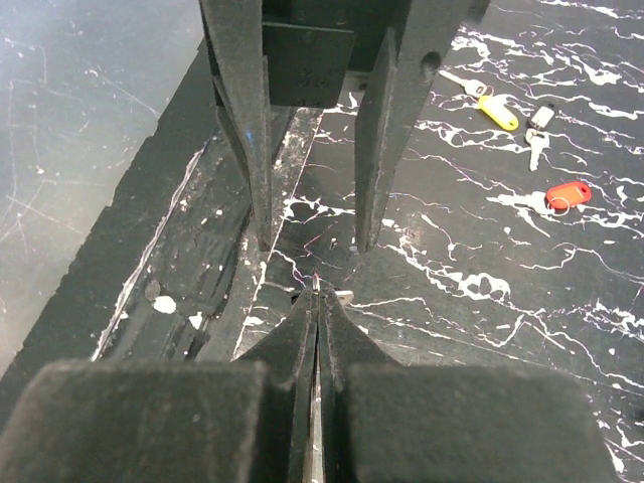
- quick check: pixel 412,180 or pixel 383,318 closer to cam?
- pixel 383,318
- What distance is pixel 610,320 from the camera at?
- about 32.6 cm
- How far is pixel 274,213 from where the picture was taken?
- about 35.3 cm
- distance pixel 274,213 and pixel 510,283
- about 21.3 cm
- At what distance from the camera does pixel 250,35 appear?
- about 13.1 cm
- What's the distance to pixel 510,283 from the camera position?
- about 33.5 cm
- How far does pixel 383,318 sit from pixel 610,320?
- about 19.2 cm
